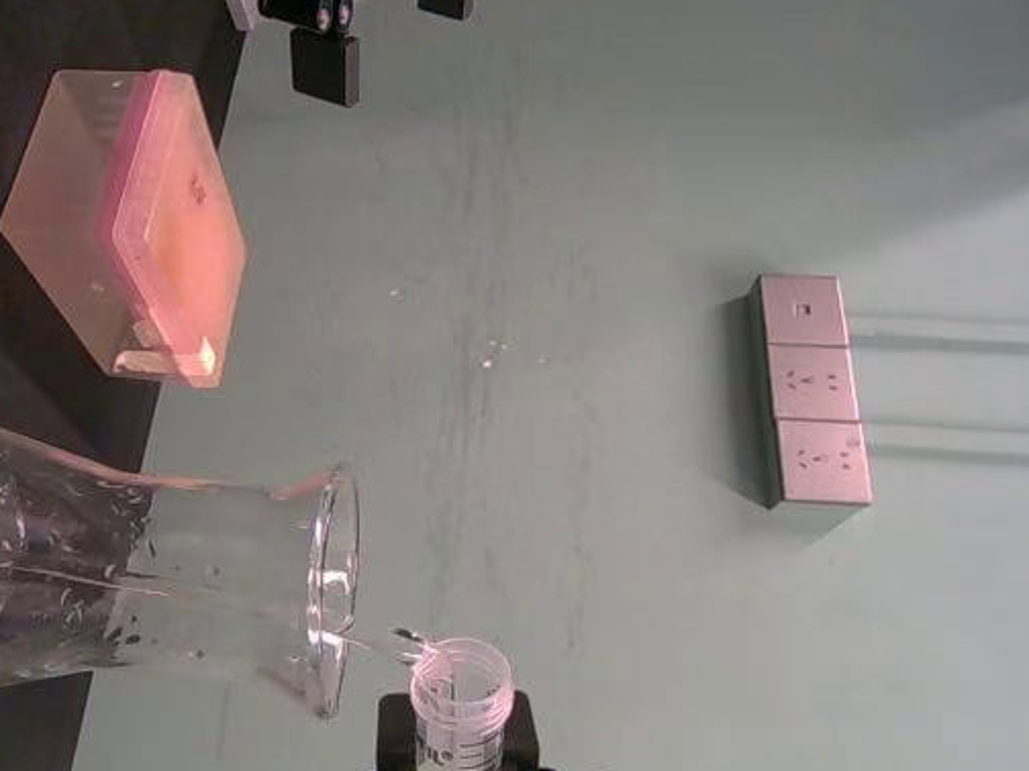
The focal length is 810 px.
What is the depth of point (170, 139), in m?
0.30
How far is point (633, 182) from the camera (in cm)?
93.2
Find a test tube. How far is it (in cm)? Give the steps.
Position in the image: (464, 690)
Opposite edges: (417, 759), (501, 759)
Size in the image = 501 - 417 = 84 px
Actual size ~ 1.5 cm
Distance from the camera = focal length * actual size / size in the image = 810 * 1.5 / 84 = 14.5 cm
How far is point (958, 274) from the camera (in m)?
0.88
